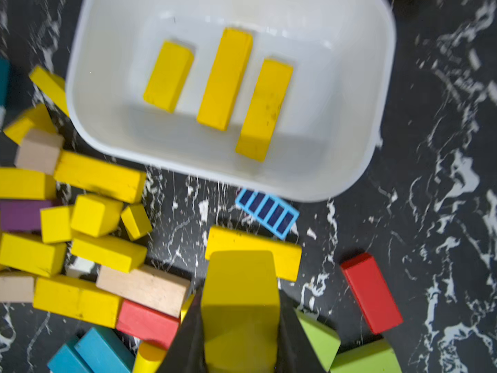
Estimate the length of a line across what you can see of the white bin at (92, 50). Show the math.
True size ~ 24.7 cm
Opposite edges: (75, 34), (385, 99)
Size in pixels = sqrt((385 - 75)**2 + (99 - 34)**2) = 317 px
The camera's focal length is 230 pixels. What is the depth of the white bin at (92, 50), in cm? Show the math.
Depth = focal length * true size / size in pixels = 230 * 24.7 / 317 = 17.9 cm
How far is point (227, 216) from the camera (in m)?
0.239
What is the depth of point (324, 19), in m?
0.209
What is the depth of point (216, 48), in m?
0.241
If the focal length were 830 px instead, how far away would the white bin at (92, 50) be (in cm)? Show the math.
Depth = focal length * true size / size in pixels = 830 * 24.7 / 317 = 64.7 cm
